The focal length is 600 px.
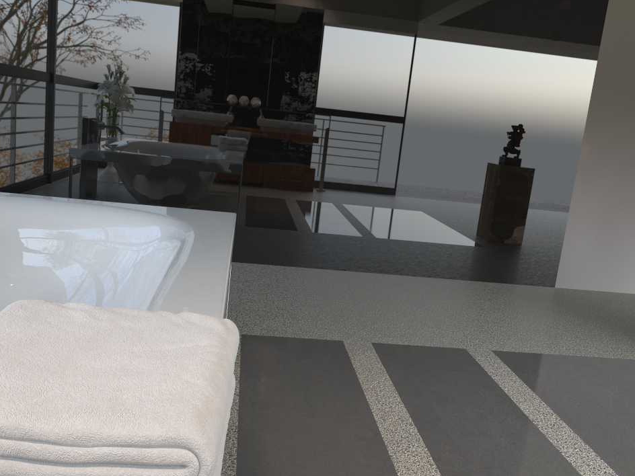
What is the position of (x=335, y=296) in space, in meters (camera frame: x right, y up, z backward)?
(0.10, -0.31, -3.20)

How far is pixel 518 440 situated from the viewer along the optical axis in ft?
6.15

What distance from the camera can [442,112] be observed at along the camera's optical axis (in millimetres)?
3625

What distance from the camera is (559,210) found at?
3.84 metres

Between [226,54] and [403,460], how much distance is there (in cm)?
253

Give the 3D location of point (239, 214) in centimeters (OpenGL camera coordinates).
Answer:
(-47, 14, -361)

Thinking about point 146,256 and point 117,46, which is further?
point 117,46

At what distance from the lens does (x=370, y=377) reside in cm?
222

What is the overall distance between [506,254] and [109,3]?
2.82 meters

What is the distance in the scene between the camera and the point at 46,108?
3.37 meters

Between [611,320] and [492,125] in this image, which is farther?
[492,125]

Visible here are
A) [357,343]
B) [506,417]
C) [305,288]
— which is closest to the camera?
[506,417]

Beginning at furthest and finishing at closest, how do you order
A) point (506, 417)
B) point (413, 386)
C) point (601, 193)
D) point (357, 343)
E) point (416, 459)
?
1. point (601, 193)
2. point (357, 343)
3. point (413, 386)
4. point (506, 417)
5. point (416, 459)

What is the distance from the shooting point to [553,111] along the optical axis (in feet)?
12.1

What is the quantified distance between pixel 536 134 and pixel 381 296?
4.82 feet

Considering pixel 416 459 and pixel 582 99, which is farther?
pixel 582 99

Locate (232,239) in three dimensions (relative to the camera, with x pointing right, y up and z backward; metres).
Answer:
(-0.28, -0.01, -1.93)

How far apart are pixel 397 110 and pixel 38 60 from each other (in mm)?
2076

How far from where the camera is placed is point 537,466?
68.3 inches

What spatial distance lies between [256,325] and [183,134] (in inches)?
55.7

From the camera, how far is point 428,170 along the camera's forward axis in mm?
3689

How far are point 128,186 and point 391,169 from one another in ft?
5.19

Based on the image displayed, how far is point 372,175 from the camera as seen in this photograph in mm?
3657
